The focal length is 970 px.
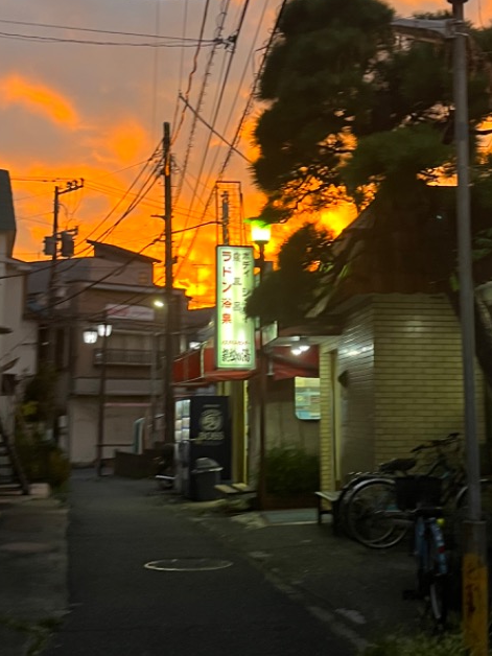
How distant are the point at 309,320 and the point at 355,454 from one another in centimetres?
227

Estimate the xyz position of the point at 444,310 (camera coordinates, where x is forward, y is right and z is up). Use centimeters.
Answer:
(1435, 294, 26)

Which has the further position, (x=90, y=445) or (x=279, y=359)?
(x=90, y=445)

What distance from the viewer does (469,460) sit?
635 cm

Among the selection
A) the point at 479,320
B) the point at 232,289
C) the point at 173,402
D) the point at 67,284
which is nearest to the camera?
the point at 479,320

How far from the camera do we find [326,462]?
18111mm

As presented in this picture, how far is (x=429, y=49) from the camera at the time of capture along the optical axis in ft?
34.1

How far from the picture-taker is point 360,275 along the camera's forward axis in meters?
13.2

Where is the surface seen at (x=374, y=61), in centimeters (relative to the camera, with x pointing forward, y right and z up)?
(1083, 146, 304)

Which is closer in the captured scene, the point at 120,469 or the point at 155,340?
the point at 120,469

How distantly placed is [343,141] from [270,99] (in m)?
0.98

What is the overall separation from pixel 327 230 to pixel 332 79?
191 centimetres

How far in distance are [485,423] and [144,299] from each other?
44428 mm

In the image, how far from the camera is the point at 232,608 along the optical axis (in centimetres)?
944

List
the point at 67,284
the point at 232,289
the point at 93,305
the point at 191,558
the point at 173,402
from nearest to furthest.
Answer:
the point at 191,558 → the point at 232,289 → the point at 173,402 → the point at 67,284 → the point at 93,305

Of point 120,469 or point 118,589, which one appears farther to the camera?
point 120,469

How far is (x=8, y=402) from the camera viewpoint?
3239cm

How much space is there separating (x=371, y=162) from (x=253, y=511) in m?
10.4

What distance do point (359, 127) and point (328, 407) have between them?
845cm

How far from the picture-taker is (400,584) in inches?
409

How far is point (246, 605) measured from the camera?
9.57 m

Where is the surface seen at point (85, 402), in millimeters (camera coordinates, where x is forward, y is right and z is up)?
(53610, -8699, -3998)

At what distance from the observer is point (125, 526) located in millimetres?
17449
